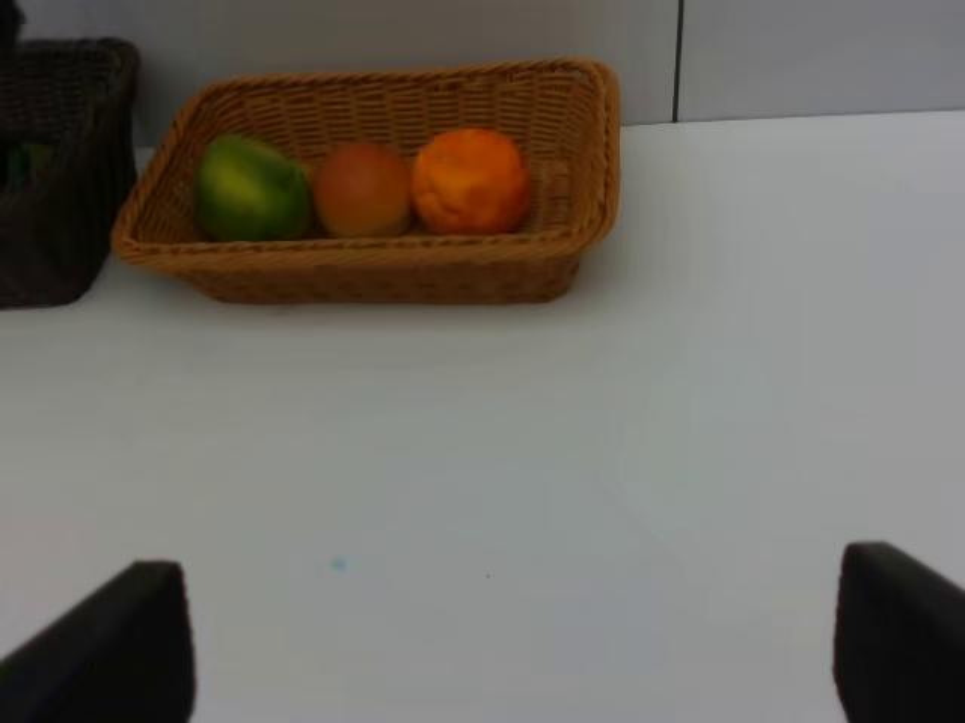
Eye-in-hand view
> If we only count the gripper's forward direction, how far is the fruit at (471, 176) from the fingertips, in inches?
~17.4 in
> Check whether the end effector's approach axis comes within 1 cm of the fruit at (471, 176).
nope
